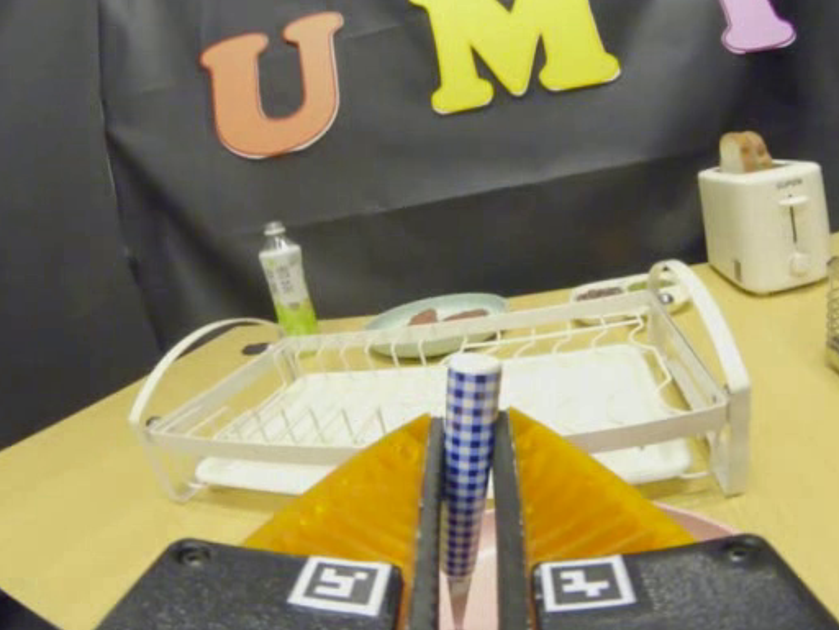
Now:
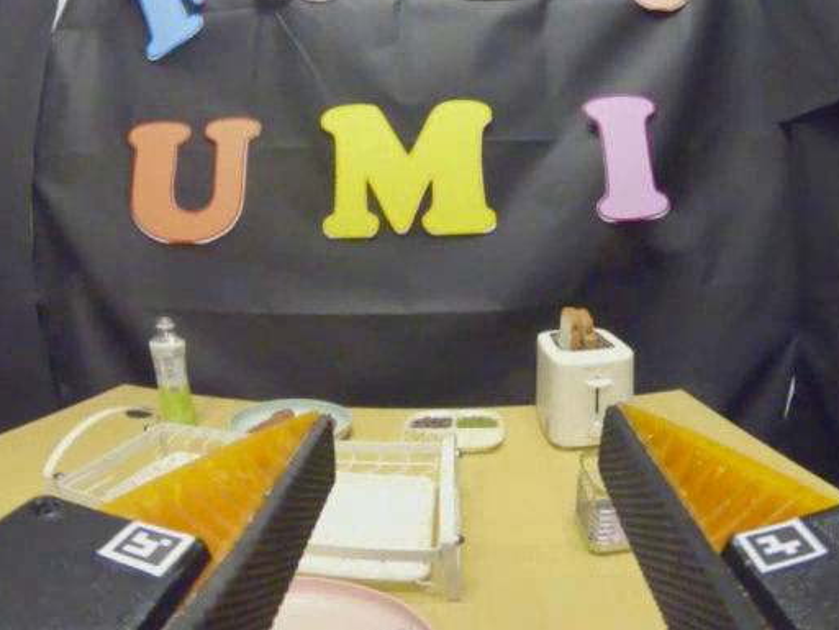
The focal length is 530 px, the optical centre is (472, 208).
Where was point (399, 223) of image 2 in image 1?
[514, 85]
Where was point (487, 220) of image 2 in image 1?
[610, 67]
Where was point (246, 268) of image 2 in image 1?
[354, 165]
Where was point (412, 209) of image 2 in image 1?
[526, 67]
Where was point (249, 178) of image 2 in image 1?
[341, 70]
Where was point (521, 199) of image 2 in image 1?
[641, 41]
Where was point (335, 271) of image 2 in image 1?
[453, 149]
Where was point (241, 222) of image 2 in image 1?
[340, 117]
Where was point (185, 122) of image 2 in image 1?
[260, 31]
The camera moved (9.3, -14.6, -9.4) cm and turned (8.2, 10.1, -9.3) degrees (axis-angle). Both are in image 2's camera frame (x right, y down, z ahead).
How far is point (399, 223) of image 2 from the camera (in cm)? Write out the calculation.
Same point in image 1: (514, 85)
Lens distortion: too large to triangulate
Depth by eye ≈ 105.9 cm
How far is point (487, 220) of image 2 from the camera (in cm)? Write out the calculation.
Same point in image 1: (610, 67)
Lens distortion: too large to triangulate
Depth by eye ≈ 107.1 cm
